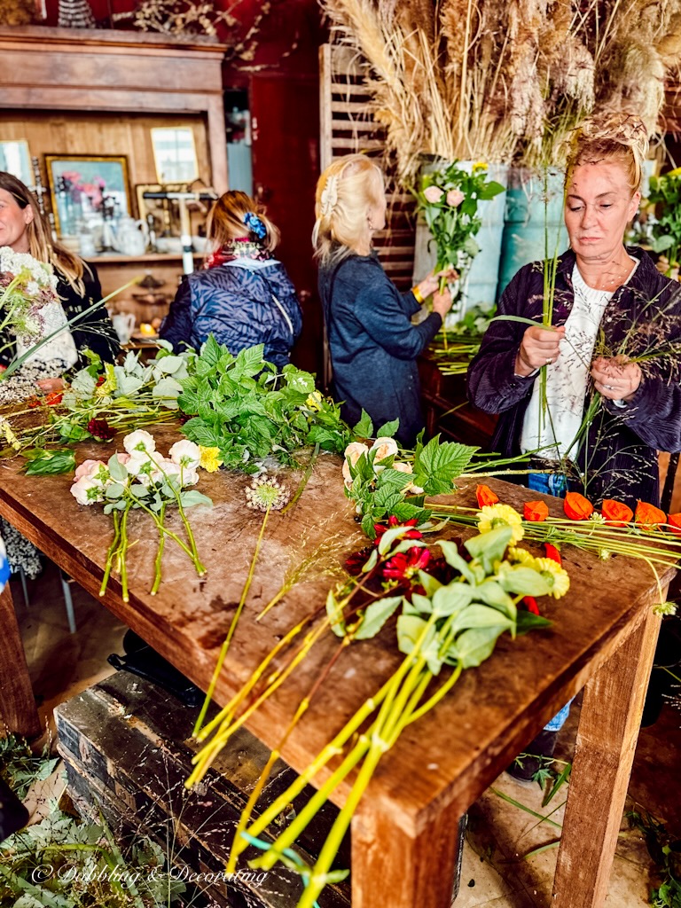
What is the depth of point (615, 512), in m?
1.211
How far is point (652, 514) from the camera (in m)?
1.220
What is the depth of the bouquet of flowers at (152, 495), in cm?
133.3
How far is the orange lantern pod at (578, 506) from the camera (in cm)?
122.4
